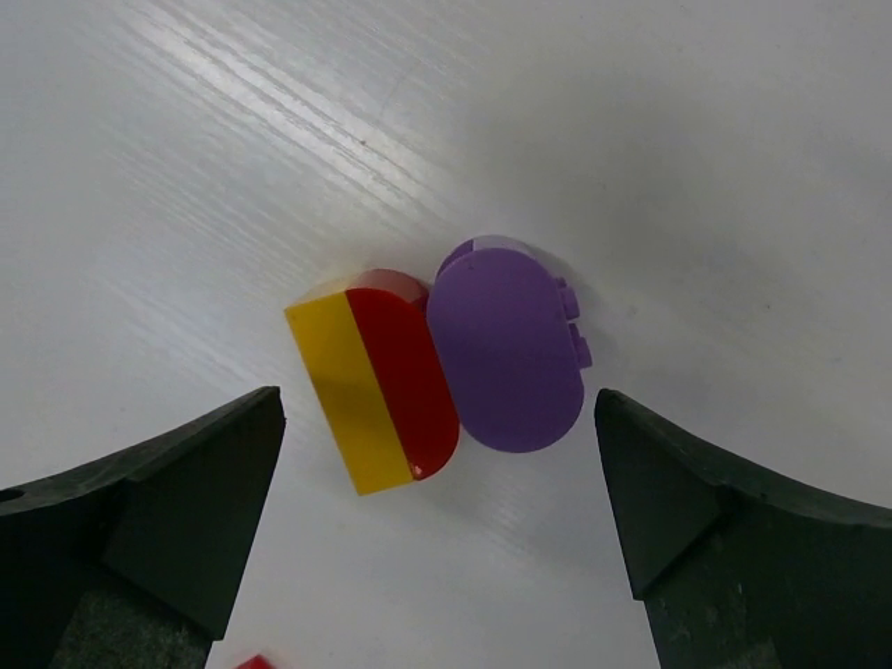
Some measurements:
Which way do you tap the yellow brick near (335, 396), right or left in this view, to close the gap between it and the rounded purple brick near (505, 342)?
right
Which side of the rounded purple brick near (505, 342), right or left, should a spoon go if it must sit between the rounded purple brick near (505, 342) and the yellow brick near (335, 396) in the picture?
left
